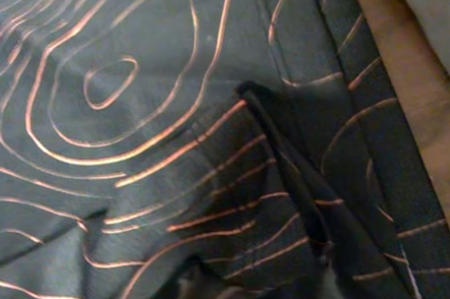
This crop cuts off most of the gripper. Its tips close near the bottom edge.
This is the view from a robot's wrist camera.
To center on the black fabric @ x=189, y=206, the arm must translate left.
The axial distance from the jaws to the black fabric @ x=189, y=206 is 2.8 cm.
